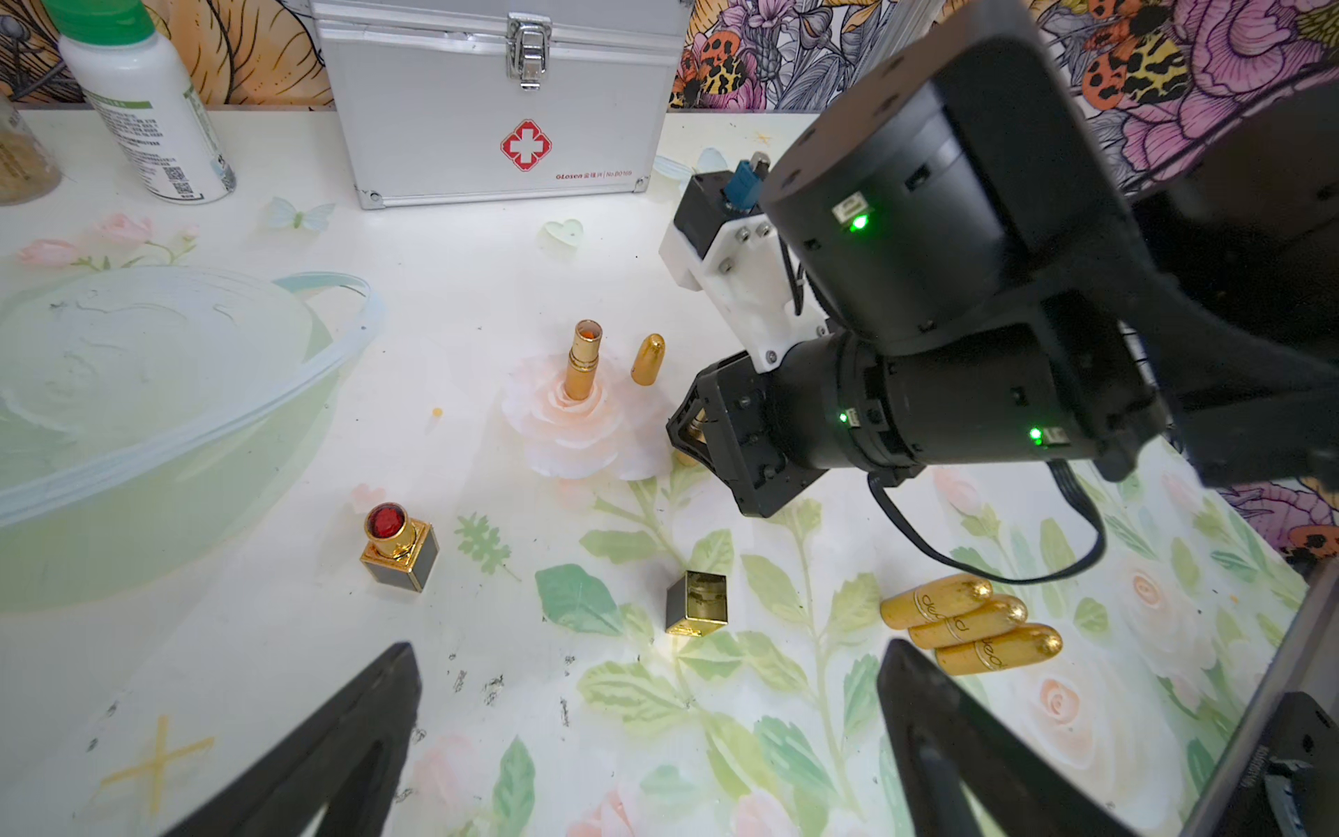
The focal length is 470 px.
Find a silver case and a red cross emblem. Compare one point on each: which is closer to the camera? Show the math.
Silver case: at (429, 100), depth: about 32.5 cm
Red cross emblem: at (527, 144), depth: about 38.1 cm
Compare the depths: 32.5 < 38.1
Answer: silver case
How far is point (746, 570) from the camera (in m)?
0.294
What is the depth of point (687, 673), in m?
0.255
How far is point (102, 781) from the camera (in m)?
0.181
